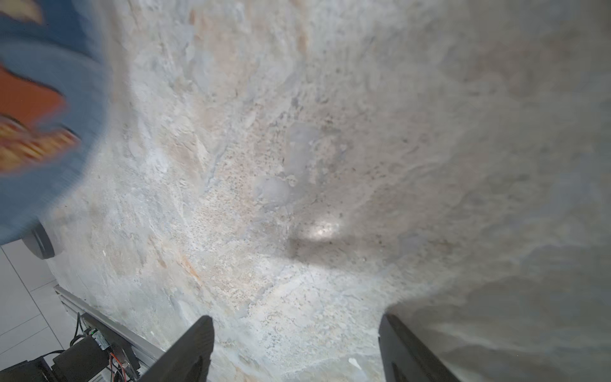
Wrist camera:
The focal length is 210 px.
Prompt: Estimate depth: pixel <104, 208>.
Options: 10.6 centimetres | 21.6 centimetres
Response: 21.6 centimetres

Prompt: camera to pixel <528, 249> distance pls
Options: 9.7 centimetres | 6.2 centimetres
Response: 6.2 centimetres

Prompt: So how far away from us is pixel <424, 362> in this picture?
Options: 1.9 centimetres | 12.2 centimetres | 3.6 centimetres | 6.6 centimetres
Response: 6.6 centimetres

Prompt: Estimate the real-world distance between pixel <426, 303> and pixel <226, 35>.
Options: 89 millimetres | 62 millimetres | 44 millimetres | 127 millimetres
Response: 127 millimetres

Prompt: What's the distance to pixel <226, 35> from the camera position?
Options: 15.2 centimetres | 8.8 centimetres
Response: 8.8 centimetres

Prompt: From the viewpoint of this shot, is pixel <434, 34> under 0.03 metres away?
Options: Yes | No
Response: No

